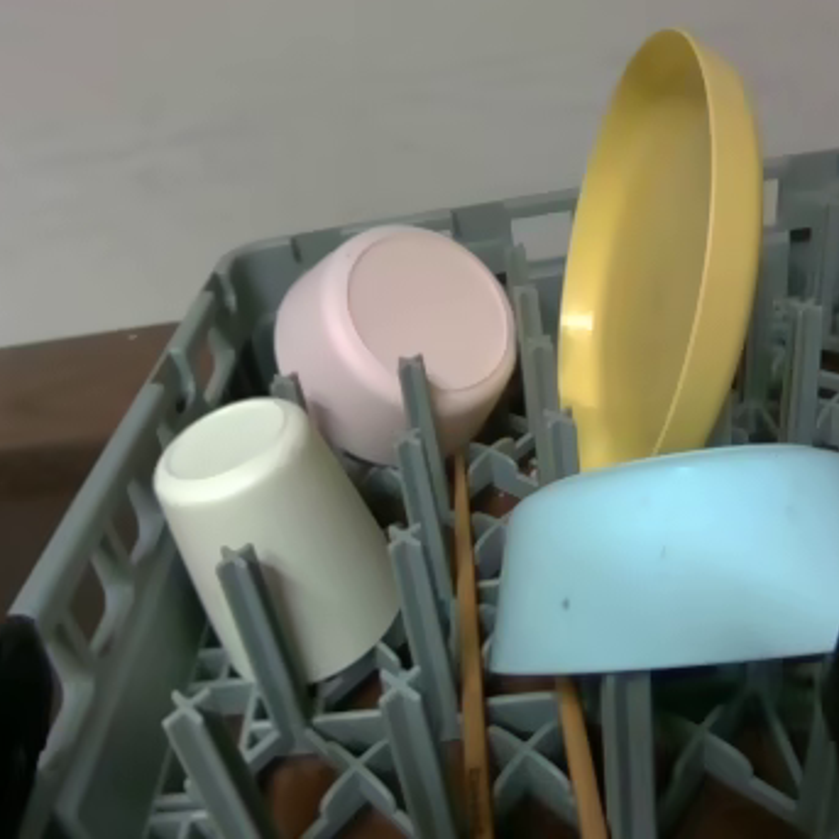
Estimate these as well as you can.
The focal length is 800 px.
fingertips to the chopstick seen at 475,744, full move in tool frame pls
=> About 2 centimeters to the right, 13 centimeters down and 11 centimeters forward.
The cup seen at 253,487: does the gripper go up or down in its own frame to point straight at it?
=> In the tool frame, pointing straight at the cup seen at 253,487 requires the gripper to move down.
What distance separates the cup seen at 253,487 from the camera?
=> 25 centimeters or so.
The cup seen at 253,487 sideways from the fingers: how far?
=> Just about 5 centimeters to the left.
